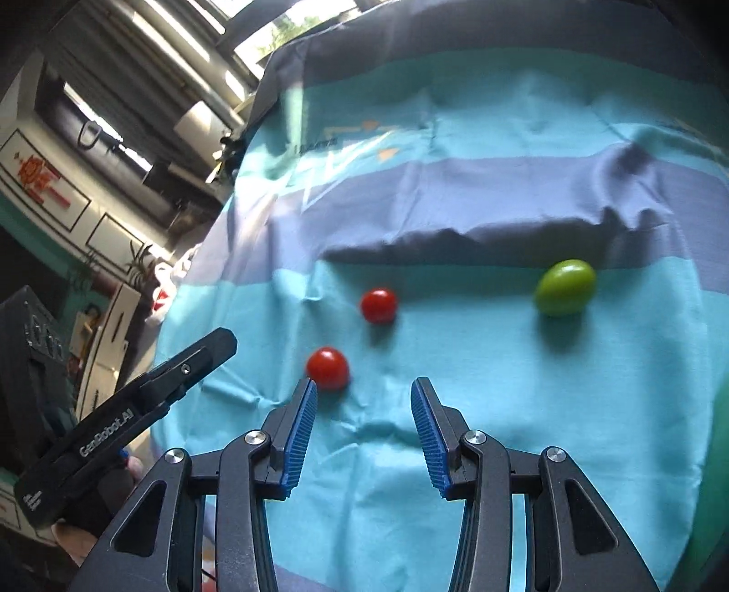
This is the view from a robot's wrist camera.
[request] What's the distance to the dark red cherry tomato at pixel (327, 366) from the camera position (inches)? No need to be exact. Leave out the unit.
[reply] 8
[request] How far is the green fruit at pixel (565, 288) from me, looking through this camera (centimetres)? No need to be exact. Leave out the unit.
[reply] 14
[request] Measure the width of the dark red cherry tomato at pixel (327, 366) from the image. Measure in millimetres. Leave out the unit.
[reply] 31
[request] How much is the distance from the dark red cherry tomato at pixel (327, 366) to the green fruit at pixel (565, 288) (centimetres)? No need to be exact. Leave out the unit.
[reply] 16
